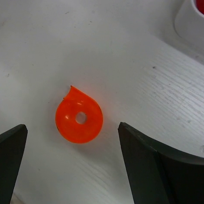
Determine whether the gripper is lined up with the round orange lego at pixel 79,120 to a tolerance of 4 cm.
yes
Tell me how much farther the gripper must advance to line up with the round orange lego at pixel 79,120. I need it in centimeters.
2.1 cm
